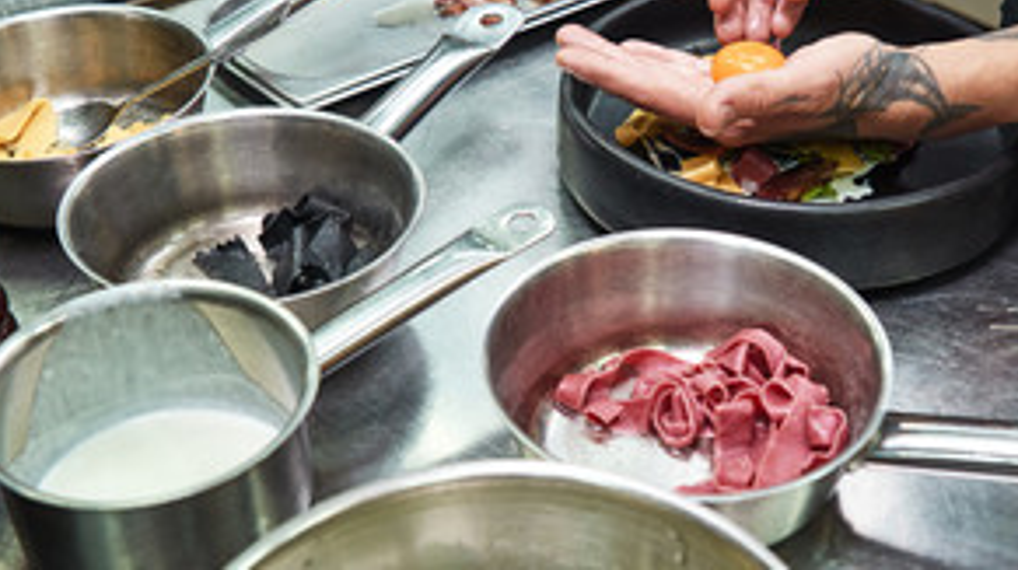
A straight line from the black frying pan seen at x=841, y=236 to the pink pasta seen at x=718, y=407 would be 11.2 centimetres long.
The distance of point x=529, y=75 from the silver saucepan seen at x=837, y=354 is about 30.1 centimetres.
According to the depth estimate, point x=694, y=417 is 78.1 centimetres from the camera.
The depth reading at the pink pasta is 77.4 centimetres.
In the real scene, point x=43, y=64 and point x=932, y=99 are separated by 44.3 centimetres, point to point.
